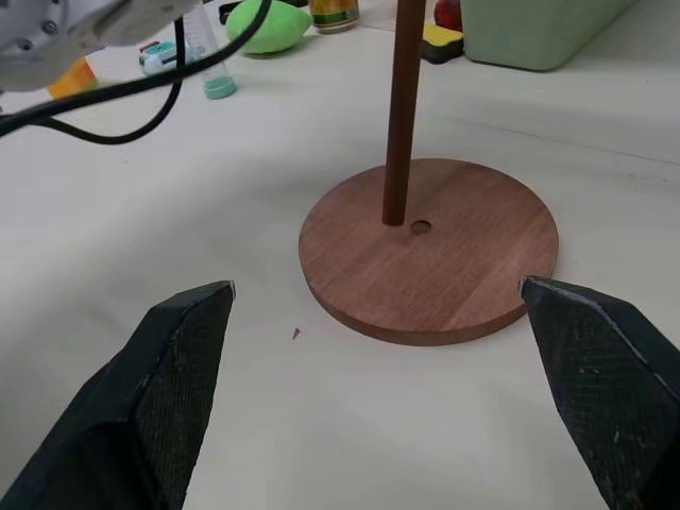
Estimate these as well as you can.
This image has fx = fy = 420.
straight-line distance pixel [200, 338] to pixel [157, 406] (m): 0.019
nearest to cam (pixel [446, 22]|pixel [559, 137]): pixel [559, 137]
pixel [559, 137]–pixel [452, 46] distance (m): 0.174
